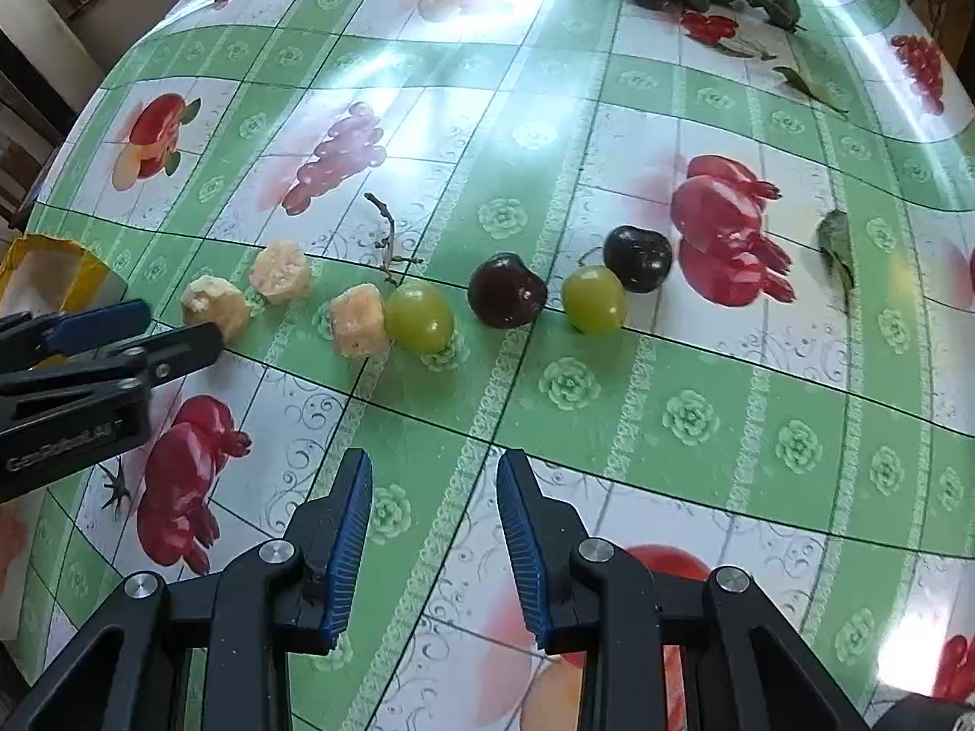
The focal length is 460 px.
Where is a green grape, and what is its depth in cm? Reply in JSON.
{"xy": [594, 297], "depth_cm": 15.6}
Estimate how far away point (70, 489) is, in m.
0.210
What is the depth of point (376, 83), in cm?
27.2
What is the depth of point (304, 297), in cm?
21.2
